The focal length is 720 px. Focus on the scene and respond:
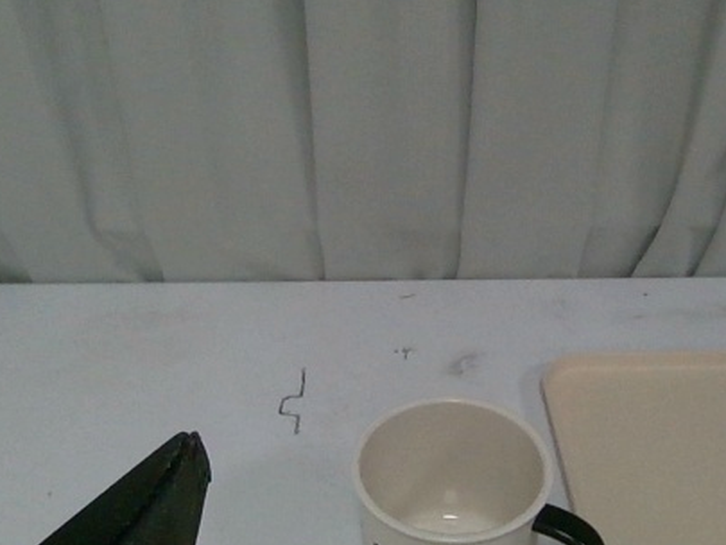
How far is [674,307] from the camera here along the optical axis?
58.9 centimetres

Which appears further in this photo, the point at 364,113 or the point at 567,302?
the point at 567,302

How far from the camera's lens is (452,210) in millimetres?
586

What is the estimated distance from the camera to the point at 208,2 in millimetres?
502

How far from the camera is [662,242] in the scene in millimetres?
598

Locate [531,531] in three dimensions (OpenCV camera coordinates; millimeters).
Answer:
(75, 115, 310)

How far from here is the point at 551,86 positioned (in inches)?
20.31

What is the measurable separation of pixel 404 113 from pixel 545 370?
0.710 ft

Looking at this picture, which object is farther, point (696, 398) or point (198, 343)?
point (198, 343)

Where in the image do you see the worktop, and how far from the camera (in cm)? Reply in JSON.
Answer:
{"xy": [61, 368], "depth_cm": 55.7}

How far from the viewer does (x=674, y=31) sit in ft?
1.637

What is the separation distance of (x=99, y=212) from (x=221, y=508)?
29.7 cm

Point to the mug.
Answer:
(452, 526)

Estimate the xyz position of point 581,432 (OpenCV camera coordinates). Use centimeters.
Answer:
(14.5, 10.7, 46.4)

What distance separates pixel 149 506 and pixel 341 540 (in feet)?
1.113

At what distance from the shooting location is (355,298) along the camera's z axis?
2.054ft

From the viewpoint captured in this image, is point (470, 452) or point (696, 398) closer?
point (470, 452)

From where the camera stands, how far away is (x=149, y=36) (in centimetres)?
51.4

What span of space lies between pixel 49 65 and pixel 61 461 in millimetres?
280
